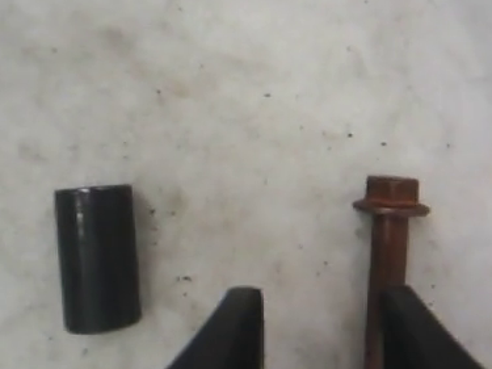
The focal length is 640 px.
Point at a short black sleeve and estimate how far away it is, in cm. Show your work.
Position in the image: (100, 258)
Edges: (92, 187), (103, 332)
Size in the image = √((103 − 92)² + (332 − 187)²) = 145 px
Actual size ≈ 3.4 cm
Depth = focal length × actual size ÷ size in the image = 640 × 3.4 ÷ 145 = 15.0 cm
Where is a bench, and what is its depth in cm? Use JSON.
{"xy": [165, 26], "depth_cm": 16.8}
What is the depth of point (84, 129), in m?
0.164
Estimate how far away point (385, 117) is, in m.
0.180
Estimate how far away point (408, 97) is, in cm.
18.1
